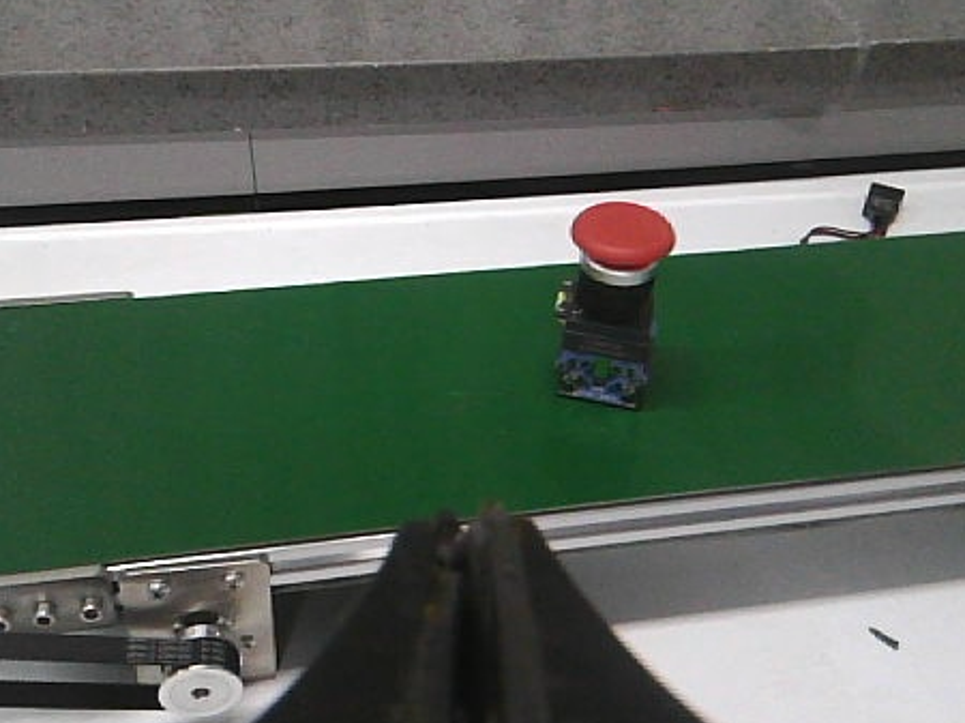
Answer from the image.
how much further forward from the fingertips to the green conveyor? ~271 millimeters.
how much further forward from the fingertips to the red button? ~287 millimeters.
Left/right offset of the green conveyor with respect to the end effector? 137 millimeters left.
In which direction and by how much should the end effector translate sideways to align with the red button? 63 millimeters right.
